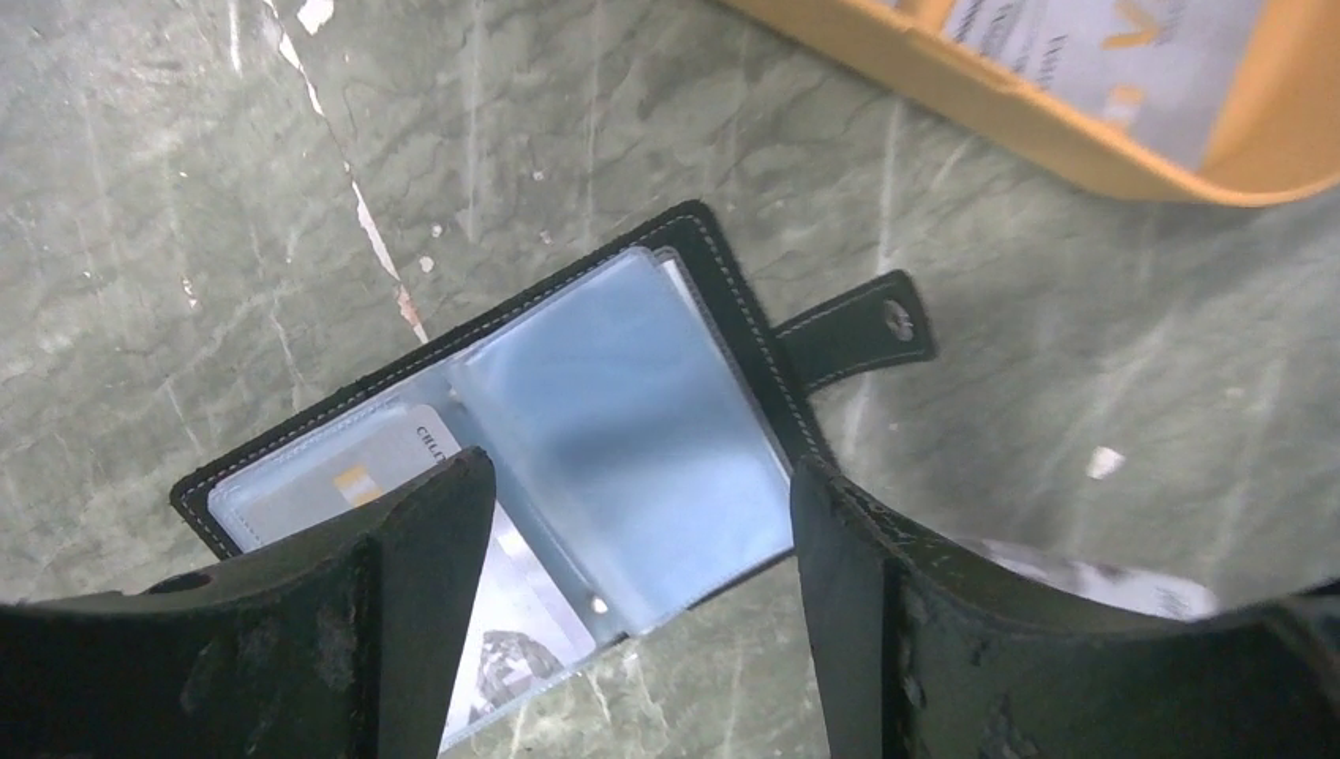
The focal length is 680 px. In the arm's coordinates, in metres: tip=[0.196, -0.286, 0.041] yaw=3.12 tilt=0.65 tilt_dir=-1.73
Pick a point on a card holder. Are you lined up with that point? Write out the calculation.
Card holder: pixel (626, 383)
Spot straight below the gripper: (633, 422)
Offset right in the image ≈ -0.001 m
Offset up in the image ≈ 0.011 m
Image right, in the arm's axes = (cos(yaw), sin(yaw)) = (cos(3.12), sin(3.12)) = (-1.000, 0.022)
Image up, in the arm's axes = (-sin(yaw), cos(yaw)) = (-0.022, -1.000)
Move = offset right · image right + offset up · image up = -0.001 · (-1.000, 0.022) + 0.011 · (-0.022, -1.000) = (0.001, -0.011) m
Goal = tip + move = (0.196, -0.286) + (0.001, -0.011) = (0.197, -0.297) m
Length of the move = √(0.001² + (-0.011)²) = 0.011 m
Lined up (within 0.02 m)? 0.011 < 0.02, so yes
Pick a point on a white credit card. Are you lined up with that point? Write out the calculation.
White credit card: pixel (1132, 59)
Spot straight below the gripper: (633, 422)
Offset right in the image ≈ 0.120 m
Offset up in the image ≈ 0.091 m
Image right, in the arm's axes = (cos(yaw), sin(yaw)) = (cos(3.12), sin(3.12)) = (-1.000, 0.022)
Image up, in the arm's axes = (-sin(yaw), cos(yaw)) = (-0.022, -1.000)
Move = offset right · image right + offset up · image up = 0.120 · (-1.000, 0.022) + 0.091 · (-0.022, -1.000) = (-0.122, -0.088) m
Goal = tip + move = (0.196, -0.286) + (-0.122, -0.088) = (0.074, -0.374) m
Length of the move = √((-0.122)² + (-0.088)²) = 0.150 m
Lined up (within 0.02 m)? 0.150 ≥ 0.02, so no
